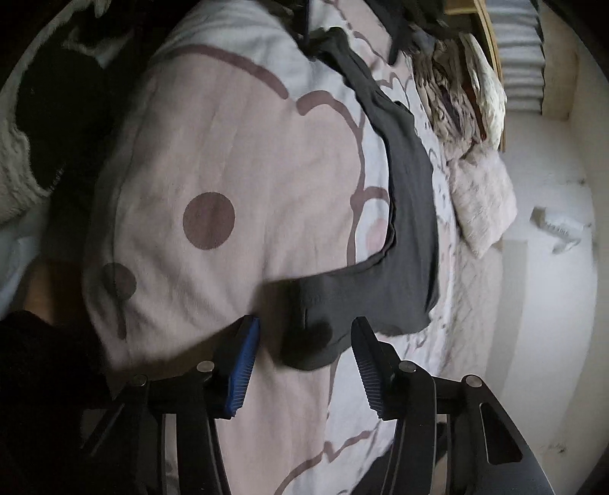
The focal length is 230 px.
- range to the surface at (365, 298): 0.169 m
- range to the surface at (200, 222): 0.078 m
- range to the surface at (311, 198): 0.122 m
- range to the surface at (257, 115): 0.092 m
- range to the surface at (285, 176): 0.108 m
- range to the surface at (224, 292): 0.087 m
